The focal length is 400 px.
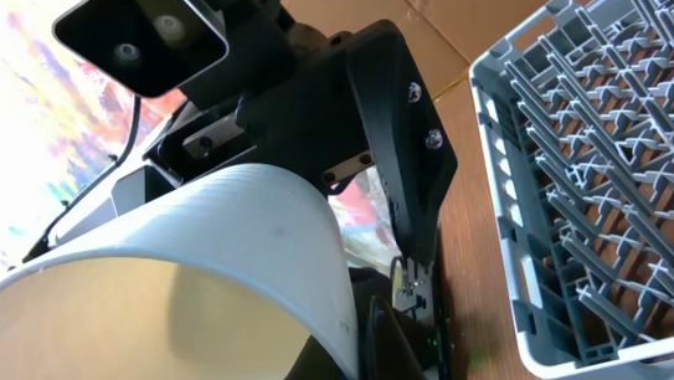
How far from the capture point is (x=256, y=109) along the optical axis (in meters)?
0.16

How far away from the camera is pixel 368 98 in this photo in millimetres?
133

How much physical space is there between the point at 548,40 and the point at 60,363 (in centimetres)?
63.5

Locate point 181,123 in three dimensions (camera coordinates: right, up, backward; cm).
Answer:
(-6.9, 3.0, -18.3)

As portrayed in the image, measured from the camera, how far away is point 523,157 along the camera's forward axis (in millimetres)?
540

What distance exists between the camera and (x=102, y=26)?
5.28 inches

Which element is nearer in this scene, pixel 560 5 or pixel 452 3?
pixel 560 5

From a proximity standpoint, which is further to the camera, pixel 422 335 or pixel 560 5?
pixel 560 5

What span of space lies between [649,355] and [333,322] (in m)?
0.28

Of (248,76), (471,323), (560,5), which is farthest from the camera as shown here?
(560,5)

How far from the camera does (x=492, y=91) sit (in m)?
0.60

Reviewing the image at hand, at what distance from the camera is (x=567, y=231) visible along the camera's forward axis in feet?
1.44

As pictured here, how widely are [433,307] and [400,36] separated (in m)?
0.44

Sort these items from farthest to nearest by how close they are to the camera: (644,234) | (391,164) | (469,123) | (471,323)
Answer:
(469,123), (471,323), (644,234), (391,164)

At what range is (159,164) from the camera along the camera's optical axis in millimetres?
180

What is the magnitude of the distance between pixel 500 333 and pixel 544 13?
0.43 m

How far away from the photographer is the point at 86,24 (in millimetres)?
132

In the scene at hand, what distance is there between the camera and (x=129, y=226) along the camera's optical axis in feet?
0.25

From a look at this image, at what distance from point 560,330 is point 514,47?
0.42 metres

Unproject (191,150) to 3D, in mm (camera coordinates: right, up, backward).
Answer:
(-65, 18, -184)

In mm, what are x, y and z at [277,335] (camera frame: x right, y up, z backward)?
(-19, -46, -129)

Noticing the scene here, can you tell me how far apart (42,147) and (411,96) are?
116.2 cm

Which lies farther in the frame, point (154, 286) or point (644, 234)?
point (644, 234)
